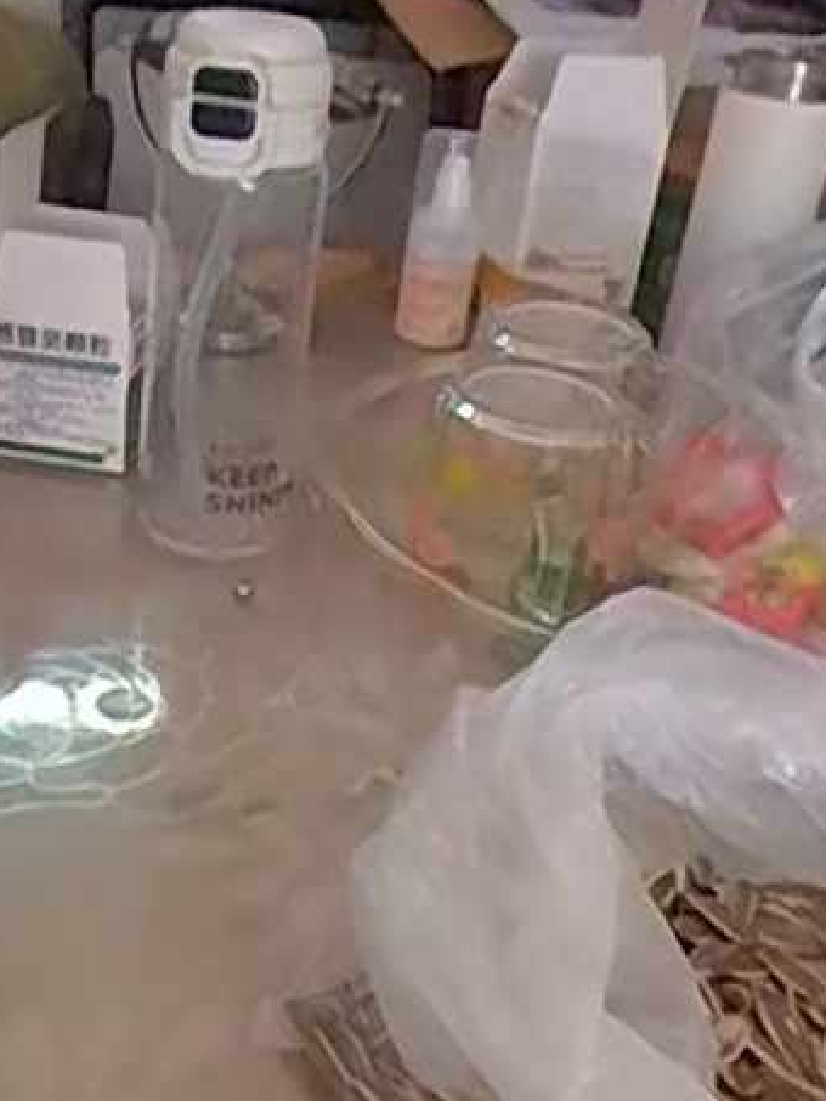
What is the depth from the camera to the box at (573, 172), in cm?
87.8
